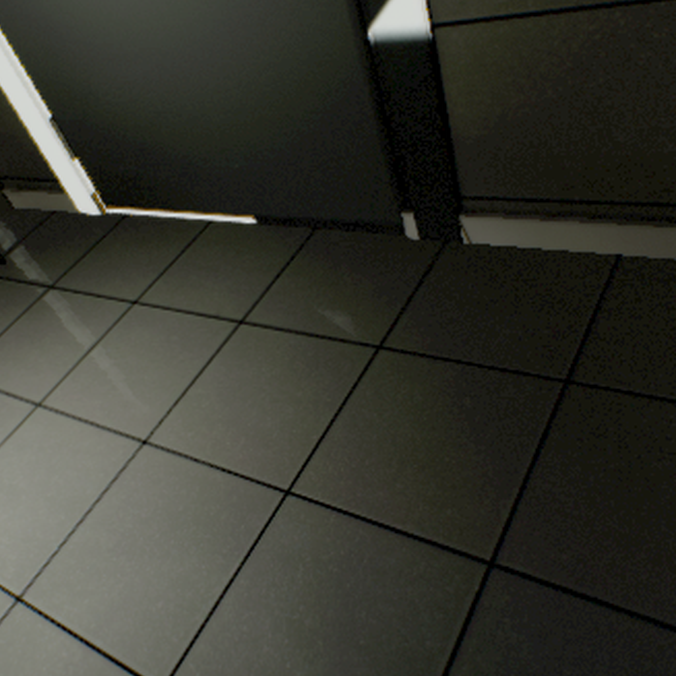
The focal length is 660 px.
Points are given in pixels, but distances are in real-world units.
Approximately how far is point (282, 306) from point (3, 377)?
1.03 meters

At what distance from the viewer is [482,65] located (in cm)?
169

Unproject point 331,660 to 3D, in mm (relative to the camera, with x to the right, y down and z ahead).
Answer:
(-15, 623, 1242)

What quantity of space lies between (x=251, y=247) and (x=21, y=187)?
1500 millimetres

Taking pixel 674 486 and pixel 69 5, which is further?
pixel 69 5

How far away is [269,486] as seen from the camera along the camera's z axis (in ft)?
5.21

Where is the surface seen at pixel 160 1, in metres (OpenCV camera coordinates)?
(-0.54, -0.99, 1.99)

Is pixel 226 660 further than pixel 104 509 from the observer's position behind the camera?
No

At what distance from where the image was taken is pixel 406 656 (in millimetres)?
1214

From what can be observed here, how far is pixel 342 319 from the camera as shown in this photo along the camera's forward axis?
77.7 inches

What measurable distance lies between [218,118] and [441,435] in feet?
4.34

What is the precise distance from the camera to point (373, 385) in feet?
5.72

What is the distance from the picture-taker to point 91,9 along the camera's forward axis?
214 centimetres

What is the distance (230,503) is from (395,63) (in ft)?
3.94

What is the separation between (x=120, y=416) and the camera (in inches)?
75.7

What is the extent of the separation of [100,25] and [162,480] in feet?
4.94

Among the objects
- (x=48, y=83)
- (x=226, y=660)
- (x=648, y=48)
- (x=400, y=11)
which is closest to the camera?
(x=226, y=660)

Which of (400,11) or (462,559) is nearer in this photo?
(462,559)

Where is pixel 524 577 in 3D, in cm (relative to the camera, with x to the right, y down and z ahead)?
(35, 46, 127)

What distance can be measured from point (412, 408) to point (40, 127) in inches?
80.9

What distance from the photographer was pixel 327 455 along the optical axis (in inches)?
63.4

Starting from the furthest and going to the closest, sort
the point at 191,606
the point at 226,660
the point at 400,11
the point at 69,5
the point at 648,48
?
the point at 69,5, the point at 400,11, the point at 648,48, the point at 191,606, the point at 226,660

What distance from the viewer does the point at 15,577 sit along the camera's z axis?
1.59m
